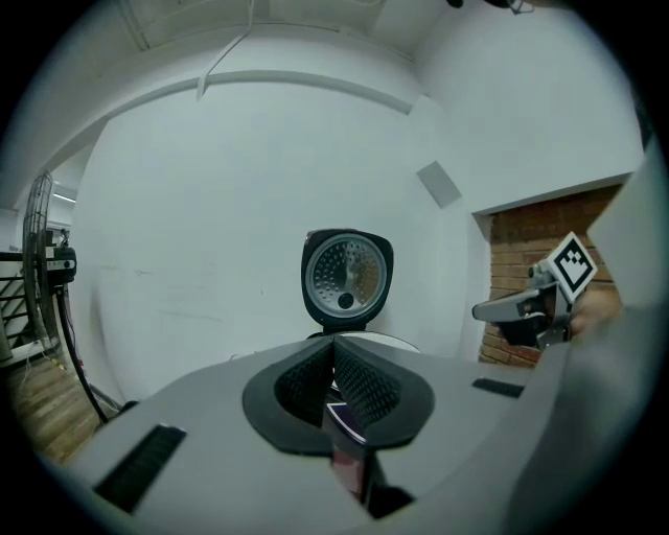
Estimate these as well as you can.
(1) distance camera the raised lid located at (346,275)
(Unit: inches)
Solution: 16.8in
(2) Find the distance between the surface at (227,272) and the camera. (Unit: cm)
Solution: 50.9cm
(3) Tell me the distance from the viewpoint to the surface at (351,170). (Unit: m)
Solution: 0.629m
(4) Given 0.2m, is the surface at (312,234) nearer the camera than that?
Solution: No
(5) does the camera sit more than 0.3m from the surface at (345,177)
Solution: Yes
